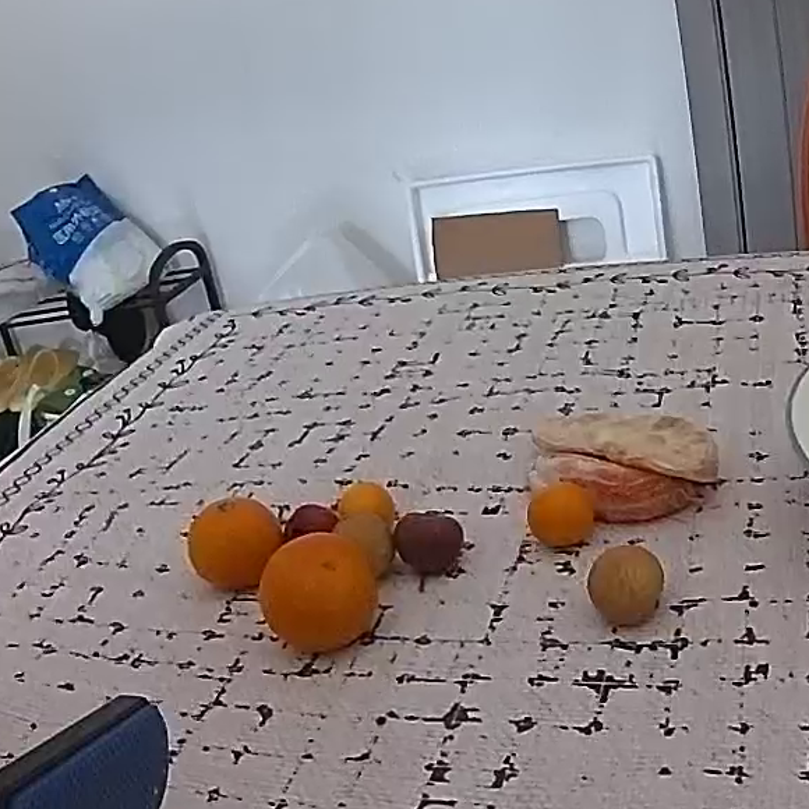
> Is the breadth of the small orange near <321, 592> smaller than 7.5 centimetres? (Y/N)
Y
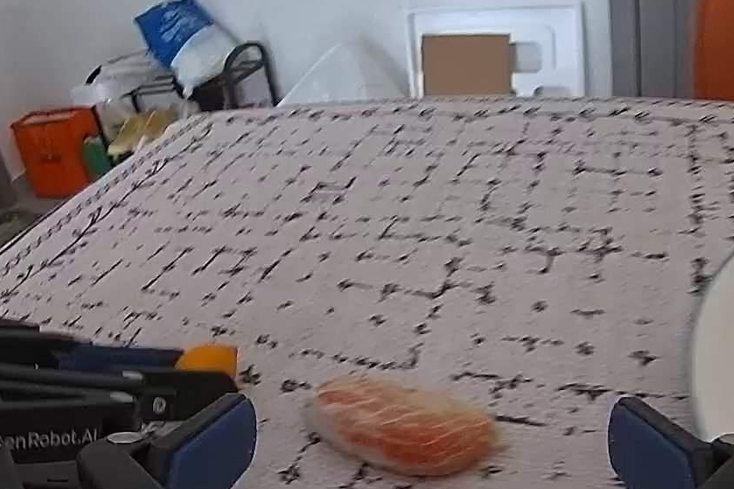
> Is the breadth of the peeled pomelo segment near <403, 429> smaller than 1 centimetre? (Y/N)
N
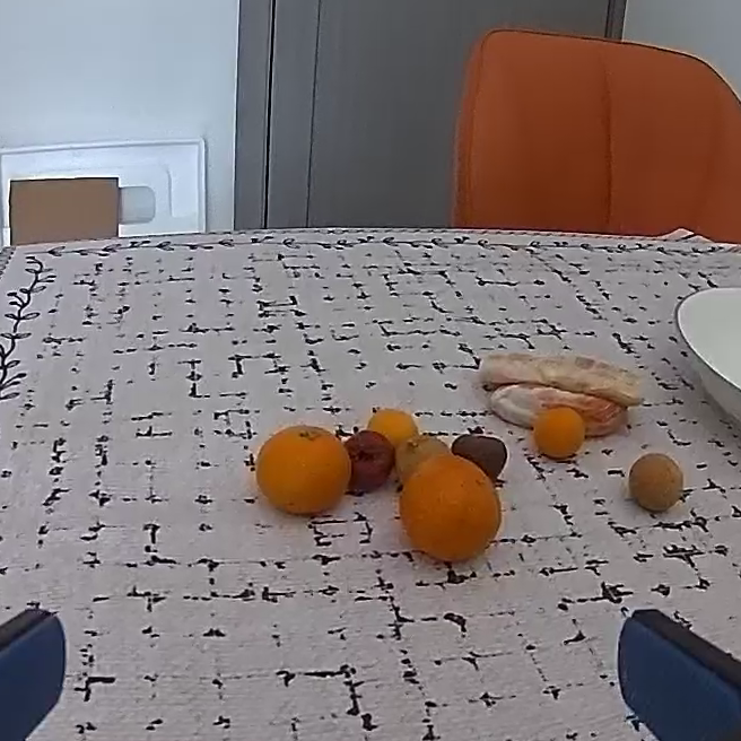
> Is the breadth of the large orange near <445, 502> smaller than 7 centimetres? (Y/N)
Y
